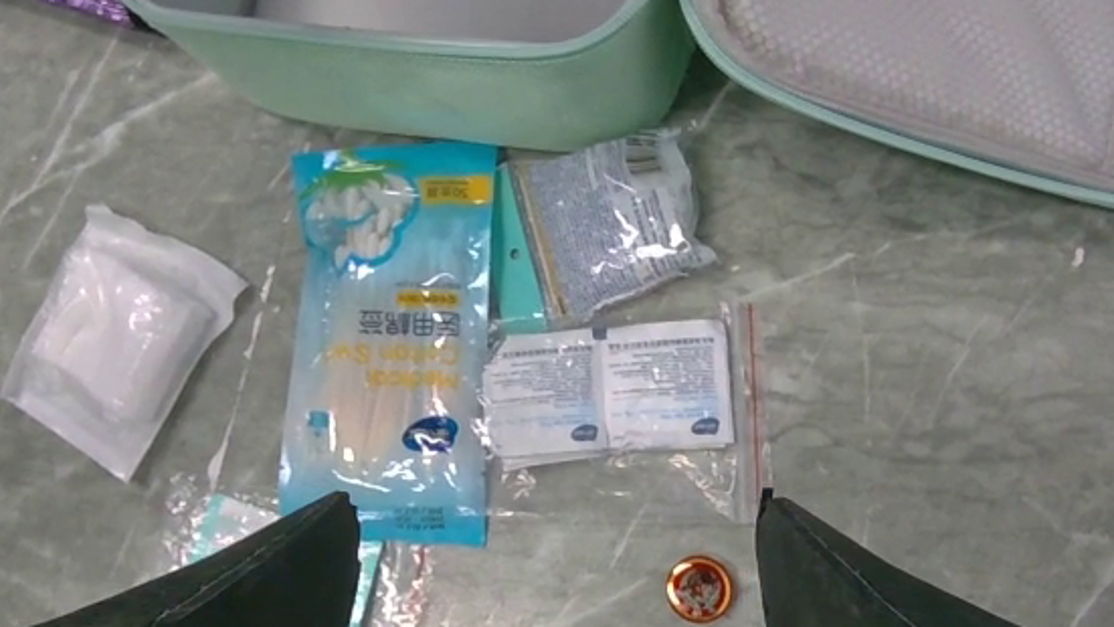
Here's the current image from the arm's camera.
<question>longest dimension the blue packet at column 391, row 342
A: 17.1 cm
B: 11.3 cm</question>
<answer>A</answer>
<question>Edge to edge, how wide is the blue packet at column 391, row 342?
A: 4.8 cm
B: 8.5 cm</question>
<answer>B</answer>
